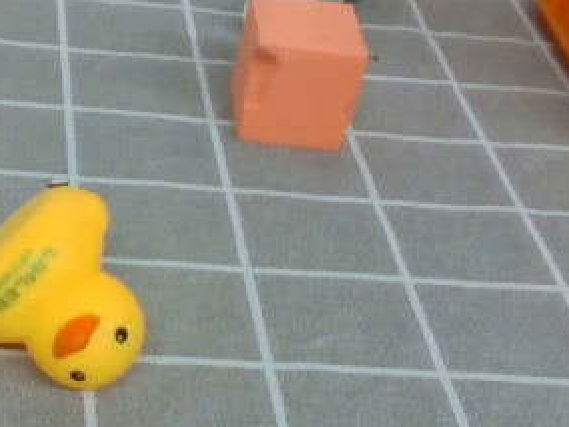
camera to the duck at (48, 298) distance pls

Looks like 26.9 centimeters.

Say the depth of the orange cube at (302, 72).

38.3 centimeters.

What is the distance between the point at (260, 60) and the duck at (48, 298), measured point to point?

Straight line: 13.8 centimeters.

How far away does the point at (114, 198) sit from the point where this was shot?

I'd estimate 35.4 centimeters.

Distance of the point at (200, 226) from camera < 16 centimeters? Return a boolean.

False

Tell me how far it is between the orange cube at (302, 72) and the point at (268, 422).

They're about 13.0 centimeters apart.

